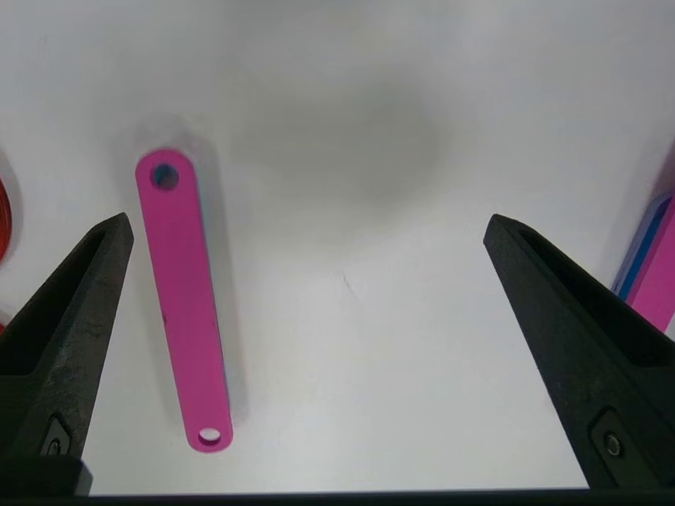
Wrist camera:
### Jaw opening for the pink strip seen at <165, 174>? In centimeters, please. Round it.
~2 centimeters

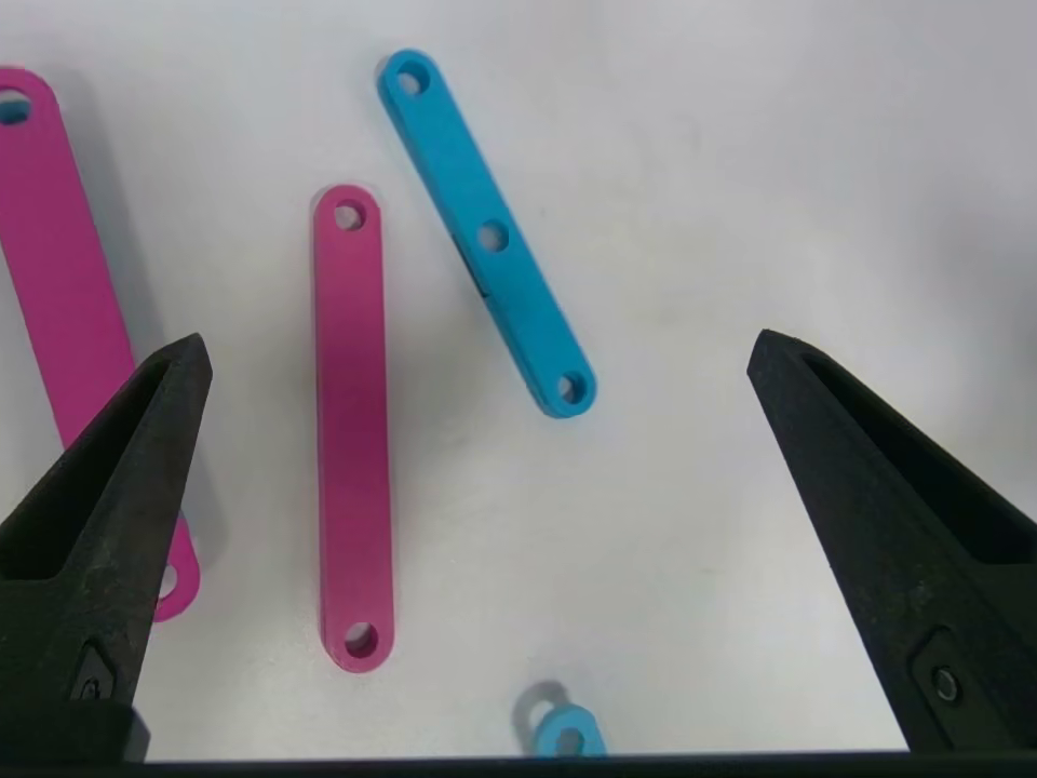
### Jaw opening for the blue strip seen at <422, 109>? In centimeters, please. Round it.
~2 centimeters

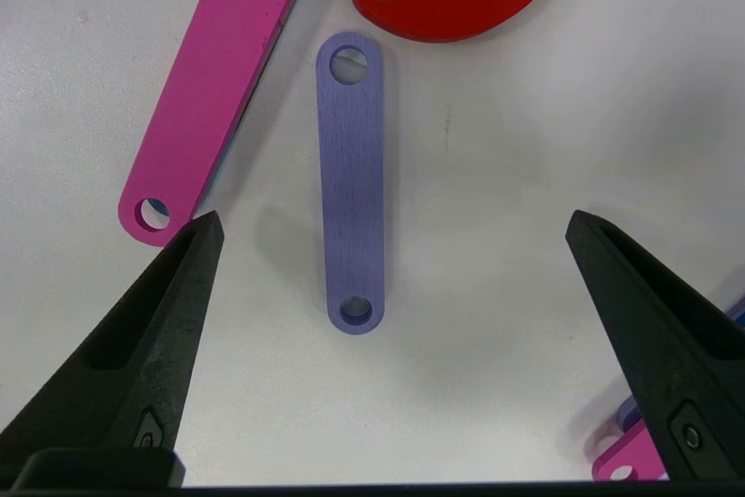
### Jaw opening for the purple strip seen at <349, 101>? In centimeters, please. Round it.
~2 centimeters

